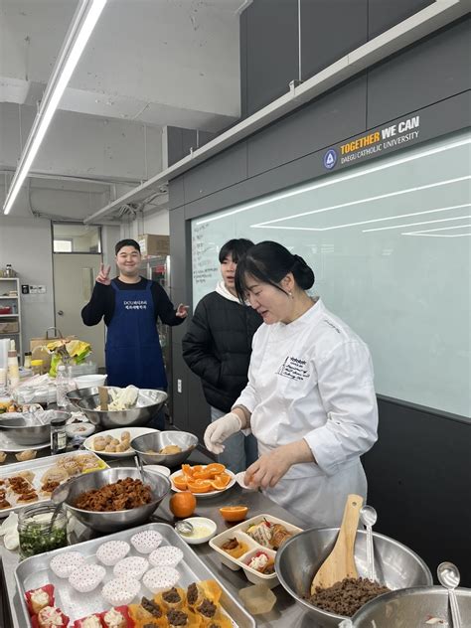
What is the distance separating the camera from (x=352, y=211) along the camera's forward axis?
2.72m

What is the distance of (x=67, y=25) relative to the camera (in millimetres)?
3471

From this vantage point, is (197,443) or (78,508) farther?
(197,443)

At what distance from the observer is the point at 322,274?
3.01m

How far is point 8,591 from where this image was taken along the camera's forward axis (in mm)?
1076

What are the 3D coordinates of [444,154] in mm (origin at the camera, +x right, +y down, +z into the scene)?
(994, -758, 2180)

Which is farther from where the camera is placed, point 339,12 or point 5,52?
point 5,52

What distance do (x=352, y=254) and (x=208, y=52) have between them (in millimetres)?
2256

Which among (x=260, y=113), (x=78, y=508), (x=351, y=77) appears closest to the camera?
(x=78, y=508)

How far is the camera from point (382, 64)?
93.7 inches

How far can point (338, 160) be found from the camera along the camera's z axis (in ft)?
8.95

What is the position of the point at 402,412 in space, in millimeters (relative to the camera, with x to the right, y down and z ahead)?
(893, 528, 2447)

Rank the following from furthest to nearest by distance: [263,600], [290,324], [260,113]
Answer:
[260,113] > [290,324] > [263,600]

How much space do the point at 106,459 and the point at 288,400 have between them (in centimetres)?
78

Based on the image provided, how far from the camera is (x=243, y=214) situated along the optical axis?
3934 mm

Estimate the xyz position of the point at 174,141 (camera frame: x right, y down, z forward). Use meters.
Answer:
(-0.71, -1.99, 5.30)

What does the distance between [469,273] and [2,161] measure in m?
5.79

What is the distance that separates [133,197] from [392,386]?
16.4 feet

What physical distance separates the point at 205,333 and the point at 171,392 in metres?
2.83

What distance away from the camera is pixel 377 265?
2.58 m

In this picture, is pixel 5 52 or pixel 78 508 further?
pixel 5 52

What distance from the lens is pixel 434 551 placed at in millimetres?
2291

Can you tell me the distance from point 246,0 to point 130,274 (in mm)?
2386
